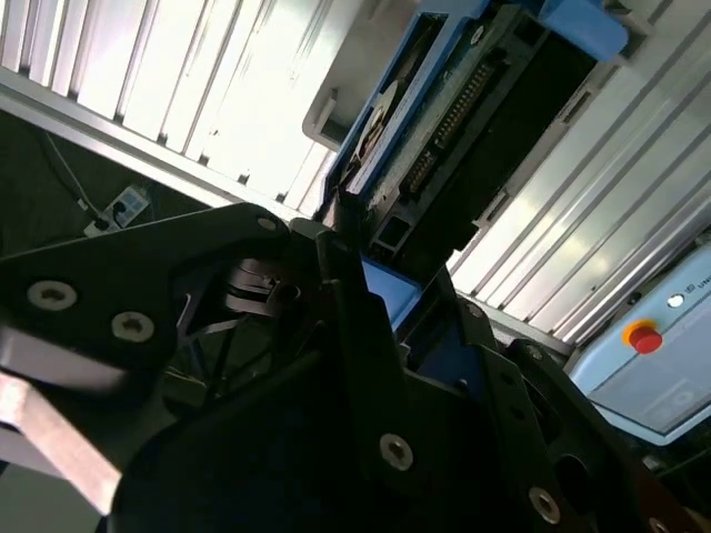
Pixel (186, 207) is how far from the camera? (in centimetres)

132

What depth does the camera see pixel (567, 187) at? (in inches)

17

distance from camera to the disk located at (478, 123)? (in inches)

4

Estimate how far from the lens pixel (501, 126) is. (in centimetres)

11

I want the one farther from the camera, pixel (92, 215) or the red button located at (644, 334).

pixel (92, 215)

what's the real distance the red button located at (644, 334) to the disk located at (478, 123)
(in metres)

0.46

